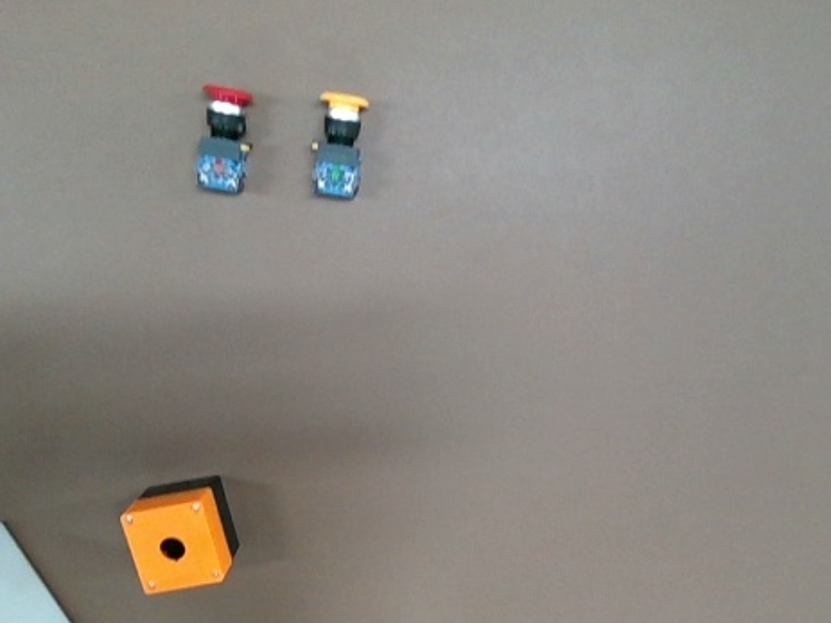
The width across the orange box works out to 8.8 cm.
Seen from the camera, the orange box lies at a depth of 58.8 cm.
